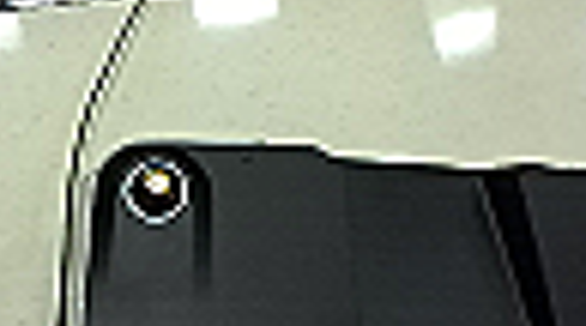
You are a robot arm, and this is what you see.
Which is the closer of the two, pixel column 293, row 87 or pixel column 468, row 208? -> pixel column 468, row 208
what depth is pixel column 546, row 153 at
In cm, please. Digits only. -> 95.3
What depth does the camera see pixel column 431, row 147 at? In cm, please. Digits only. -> 88.6
